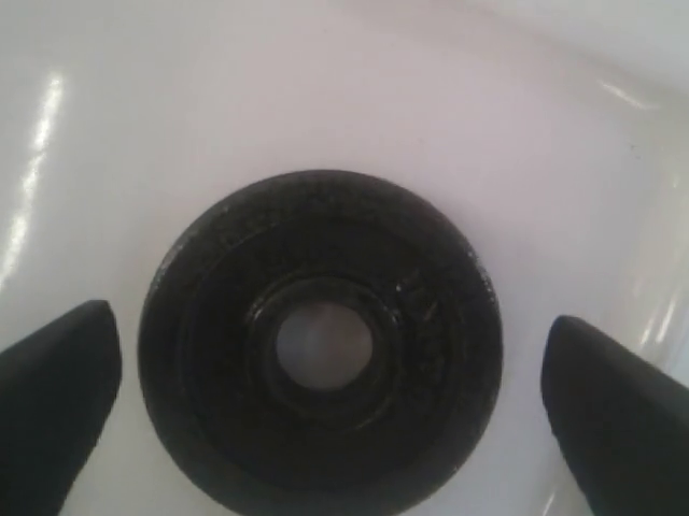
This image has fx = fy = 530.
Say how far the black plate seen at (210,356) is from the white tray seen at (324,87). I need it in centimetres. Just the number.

8.3

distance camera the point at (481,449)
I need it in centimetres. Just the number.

15.7

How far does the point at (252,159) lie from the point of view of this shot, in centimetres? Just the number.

15.7

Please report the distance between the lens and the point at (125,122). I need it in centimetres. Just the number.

15.6

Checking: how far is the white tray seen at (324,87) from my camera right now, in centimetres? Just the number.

15.8

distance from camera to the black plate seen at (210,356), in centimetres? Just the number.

13.9

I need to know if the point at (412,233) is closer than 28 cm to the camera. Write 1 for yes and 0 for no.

1

